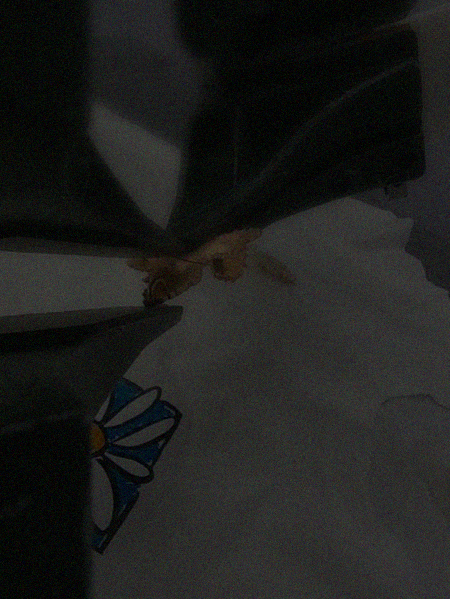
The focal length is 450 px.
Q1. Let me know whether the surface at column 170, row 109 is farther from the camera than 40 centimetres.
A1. Yep.

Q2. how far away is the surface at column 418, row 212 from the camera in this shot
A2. Approx. 66.6 centimetres.

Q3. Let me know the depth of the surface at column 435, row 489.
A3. Approx. 25.8 centimetres.

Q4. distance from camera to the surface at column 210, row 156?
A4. Approx. 20.0 centimetres.

